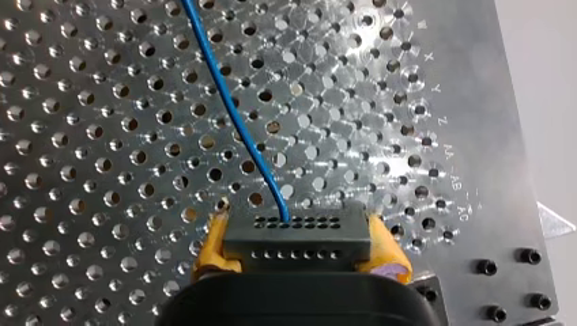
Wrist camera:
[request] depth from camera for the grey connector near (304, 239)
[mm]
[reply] about 110mm
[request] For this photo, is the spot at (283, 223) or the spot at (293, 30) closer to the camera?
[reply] the spot at (283, 223)
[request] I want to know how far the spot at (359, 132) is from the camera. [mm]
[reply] about 249mm
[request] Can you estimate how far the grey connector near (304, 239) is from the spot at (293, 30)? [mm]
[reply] about 169mm
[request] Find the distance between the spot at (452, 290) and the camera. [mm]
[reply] about 257mm
